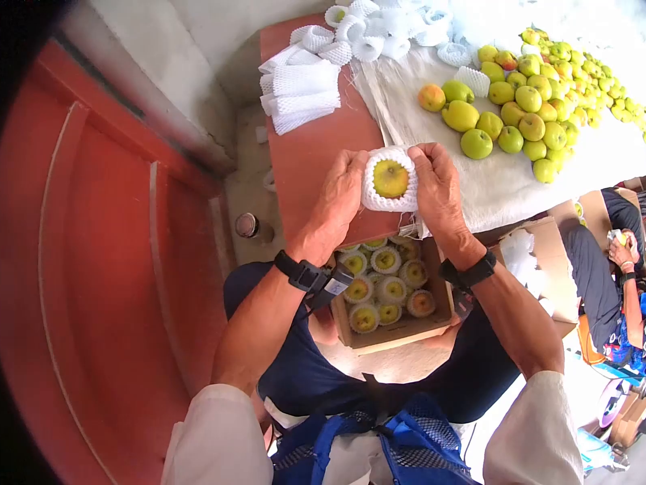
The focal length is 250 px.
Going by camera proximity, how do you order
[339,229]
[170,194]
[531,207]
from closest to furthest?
[339,229] → [531,207] → [170,194]

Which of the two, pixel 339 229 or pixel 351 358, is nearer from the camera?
pixel 339 229

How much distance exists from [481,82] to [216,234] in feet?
2.90

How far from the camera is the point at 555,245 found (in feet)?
1.73

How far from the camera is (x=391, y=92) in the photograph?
0.46 meters

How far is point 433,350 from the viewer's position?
0.73 meters

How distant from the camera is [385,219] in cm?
42.9

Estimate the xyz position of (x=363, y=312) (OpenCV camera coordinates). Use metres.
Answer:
(0.104, 0.184, 0.628)

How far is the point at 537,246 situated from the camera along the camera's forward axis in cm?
62.6

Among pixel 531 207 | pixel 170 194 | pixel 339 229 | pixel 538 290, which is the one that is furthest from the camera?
pixel 538 290

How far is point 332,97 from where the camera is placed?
425mm

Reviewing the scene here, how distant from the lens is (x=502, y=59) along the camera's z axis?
1.164 feet

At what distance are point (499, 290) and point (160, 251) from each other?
64.3 centimetres

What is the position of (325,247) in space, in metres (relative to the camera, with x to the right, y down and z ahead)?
(0.003, 0.006, 0.305)

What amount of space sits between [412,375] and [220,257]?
2.558ft

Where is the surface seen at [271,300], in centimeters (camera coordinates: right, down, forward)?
(-6.7, 7.3, 30.7)

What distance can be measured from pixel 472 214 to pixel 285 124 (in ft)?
1.32

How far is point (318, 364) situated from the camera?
42.9 centimetres

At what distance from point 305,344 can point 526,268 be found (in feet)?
2.48

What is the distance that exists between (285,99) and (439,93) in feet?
1.00

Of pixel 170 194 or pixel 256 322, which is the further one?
pixel 170 194

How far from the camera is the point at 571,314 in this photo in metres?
0.47
